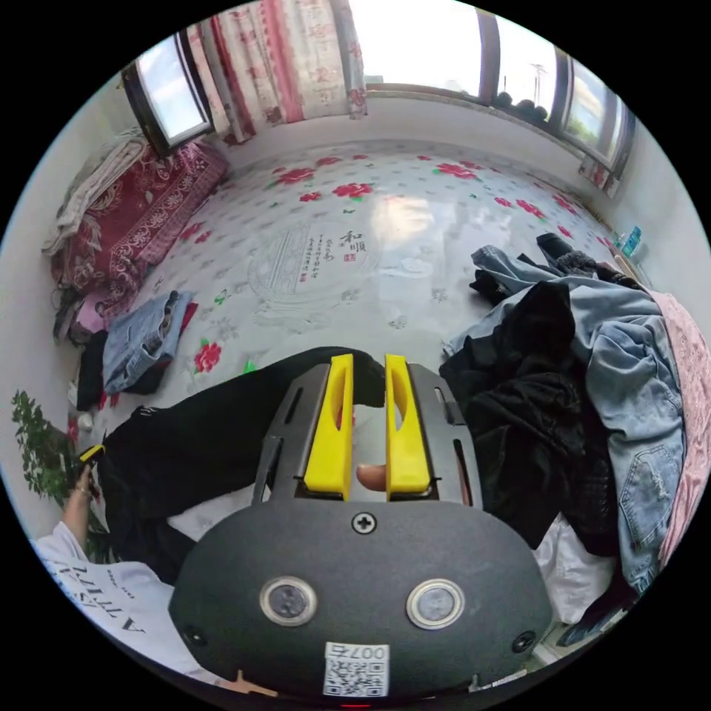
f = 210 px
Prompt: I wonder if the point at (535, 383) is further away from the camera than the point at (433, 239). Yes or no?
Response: No

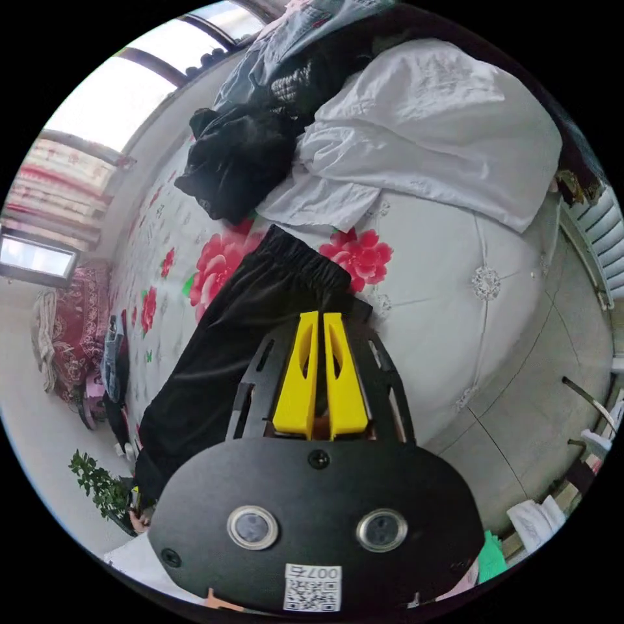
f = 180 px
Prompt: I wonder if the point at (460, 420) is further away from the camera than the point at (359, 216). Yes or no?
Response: No

